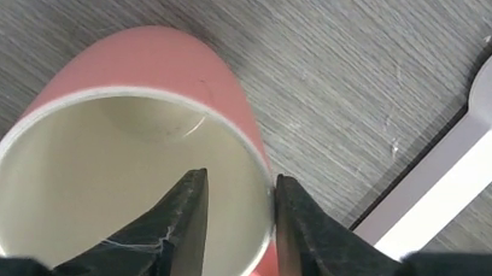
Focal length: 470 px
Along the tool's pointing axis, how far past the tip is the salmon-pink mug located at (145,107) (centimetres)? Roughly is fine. The salmon-pink mug located at (145,107) is 7 centimetres ahead.
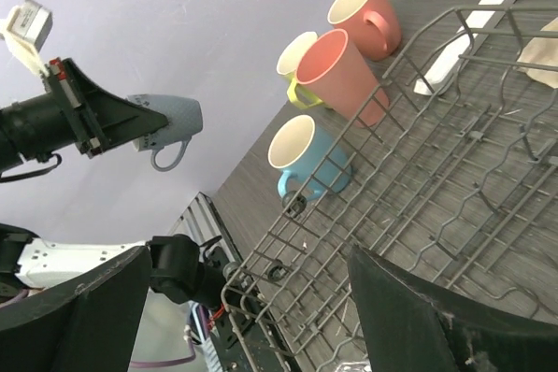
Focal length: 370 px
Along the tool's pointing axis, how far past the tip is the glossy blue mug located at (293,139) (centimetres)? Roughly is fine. The glossy blue mug located at (293,139) is 33 centimetres ahead.
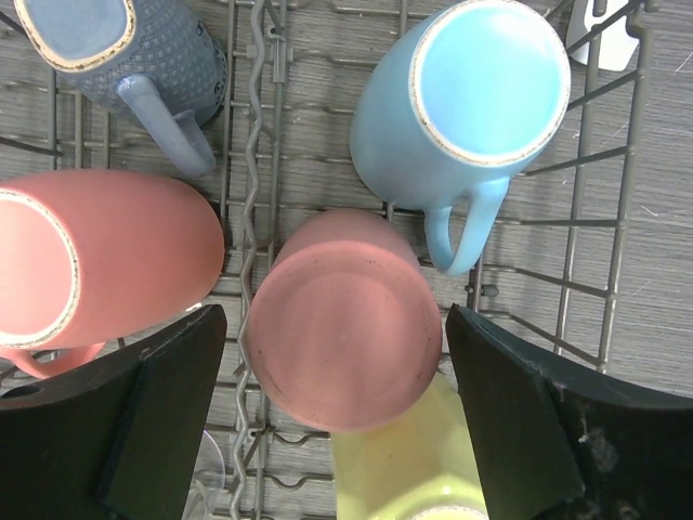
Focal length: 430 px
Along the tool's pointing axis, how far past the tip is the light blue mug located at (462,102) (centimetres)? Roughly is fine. The light blue mug located at (462,102) is 5 centimetres ahead.
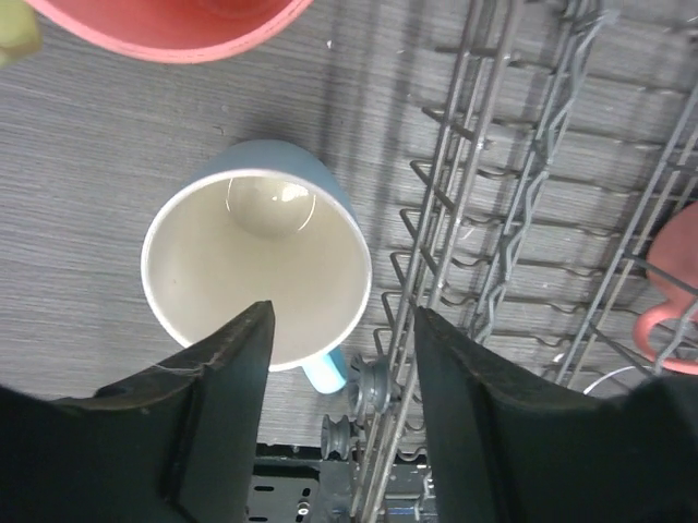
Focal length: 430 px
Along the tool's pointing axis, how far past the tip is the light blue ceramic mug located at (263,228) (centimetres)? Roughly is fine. The light blue ceramic mug located at (263,228) is 9 centimetres ahead.
